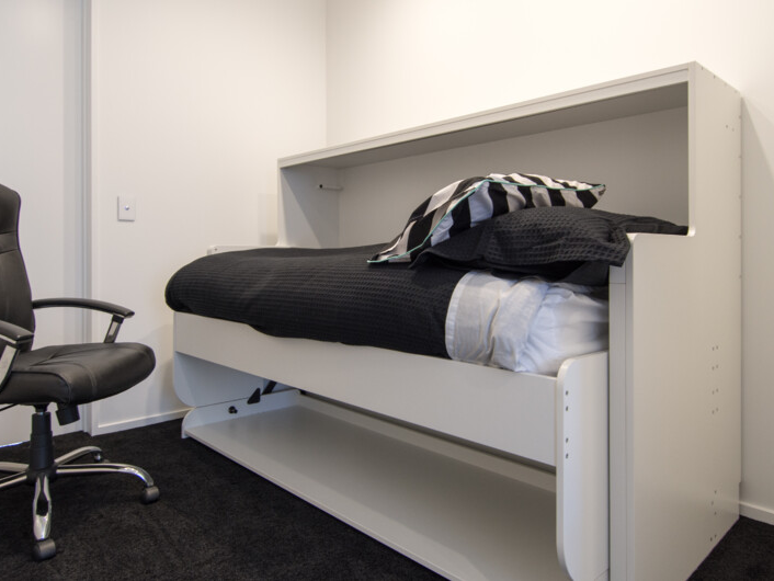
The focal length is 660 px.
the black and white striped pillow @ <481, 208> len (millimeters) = 572
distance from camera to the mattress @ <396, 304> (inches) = 61.6
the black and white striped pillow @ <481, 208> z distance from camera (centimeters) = 150.3
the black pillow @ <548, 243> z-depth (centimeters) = 137.1
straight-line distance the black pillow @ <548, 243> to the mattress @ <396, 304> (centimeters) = 39.0
